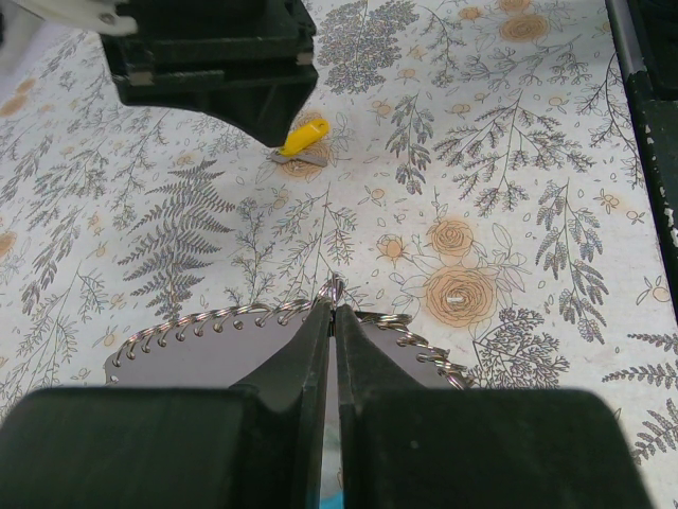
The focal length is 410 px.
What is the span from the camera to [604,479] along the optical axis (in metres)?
0.03

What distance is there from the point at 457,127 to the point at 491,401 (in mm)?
307

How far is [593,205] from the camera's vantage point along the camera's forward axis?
25.0 cm

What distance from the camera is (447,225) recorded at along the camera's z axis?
26.9cm

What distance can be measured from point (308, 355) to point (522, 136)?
262 millimetres

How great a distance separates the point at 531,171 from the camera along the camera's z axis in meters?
0.27

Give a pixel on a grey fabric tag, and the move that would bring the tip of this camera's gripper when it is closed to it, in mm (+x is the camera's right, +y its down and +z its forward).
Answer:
[217,345], offset (-50, 19, 31)

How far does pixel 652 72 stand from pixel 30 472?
37.9 centimetres

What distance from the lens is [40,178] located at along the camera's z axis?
0.42 m

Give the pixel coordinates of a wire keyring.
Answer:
[335, 288]

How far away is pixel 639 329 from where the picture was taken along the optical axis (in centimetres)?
20.9

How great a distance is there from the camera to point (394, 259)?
0.27m

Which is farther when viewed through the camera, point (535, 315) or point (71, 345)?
point (71, 345)

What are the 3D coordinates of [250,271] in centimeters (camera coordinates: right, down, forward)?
(-6.4, 0.9, 29.1)

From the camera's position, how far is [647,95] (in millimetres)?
279

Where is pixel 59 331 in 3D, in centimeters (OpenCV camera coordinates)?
(-21.3, 5.4, 30.8)

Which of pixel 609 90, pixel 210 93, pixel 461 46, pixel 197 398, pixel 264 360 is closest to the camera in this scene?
pixel 197 398

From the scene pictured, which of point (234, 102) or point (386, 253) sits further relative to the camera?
point (386, 253)

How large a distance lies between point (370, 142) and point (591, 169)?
0.512ft
